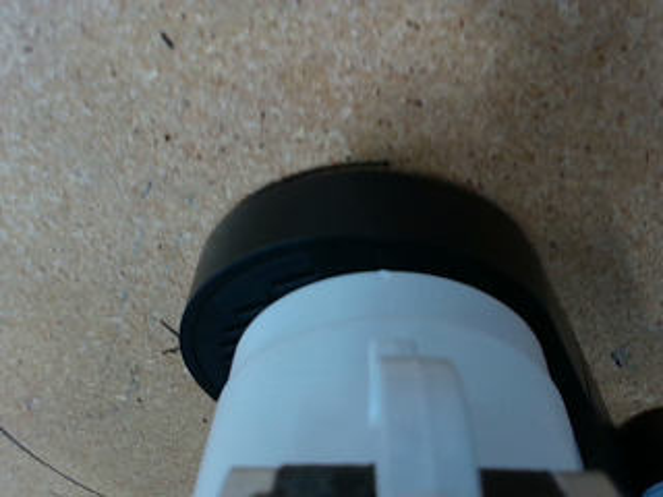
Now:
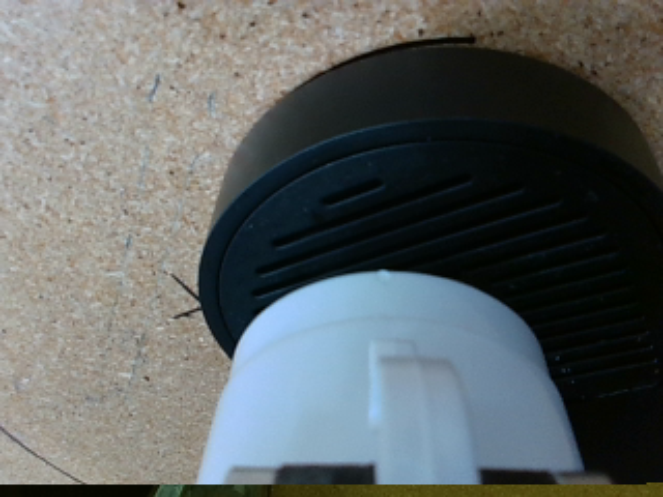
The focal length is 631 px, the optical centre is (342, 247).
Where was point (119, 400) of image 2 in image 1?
[115, 417]
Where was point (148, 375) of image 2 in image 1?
[140, 398]
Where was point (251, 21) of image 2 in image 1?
[221, 149]
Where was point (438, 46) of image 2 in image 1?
[362, 169]
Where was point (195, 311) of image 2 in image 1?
[180, 348]
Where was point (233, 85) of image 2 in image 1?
[208, 189]
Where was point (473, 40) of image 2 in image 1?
[388, 164]
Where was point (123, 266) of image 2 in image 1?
[120, 313]
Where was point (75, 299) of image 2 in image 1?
[80, 338]
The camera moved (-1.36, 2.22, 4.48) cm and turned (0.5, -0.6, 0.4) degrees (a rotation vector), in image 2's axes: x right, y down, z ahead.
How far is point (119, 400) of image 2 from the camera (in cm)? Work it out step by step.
In image 1: (115, 417)
Lens distortion: small
With the camera's turn undone = (115, 417) rotated by (-0.5, 0.6, -0.4) degrees = (123, 424)
Disparity in y = 424 - 400 = 24 px
Pixels from centre = 424 - 247 = 177 px
Depth = (focal length * move down - pixels from centre * move ahead) / disparity = (631 * 2.22 - 177 * 4.48) / 24 = (1400.82 - 792.96) / 24 = 607.86 / 24 = 25.3 cm
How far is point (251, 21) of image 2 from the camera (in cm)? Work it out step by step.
In image 1: (221, 149)
Lens distortion: small
With the camera's turn undone = (221, 149) rotated by (-0.5, 0.6, -0.4) degrees = (227, 156)
Disparity in y = 156 - 21 = 135 px
Pixels from centre = 156 - 247 = -91 px
Depth = (focal length * move down - pixels from centre * move ahead) / disparity = (631 * 2.22 - (-91) * 4.48) / 135 = (1400.82 - (-407.68)) / 135 = 1808.5 / 135 = 13.4 cm
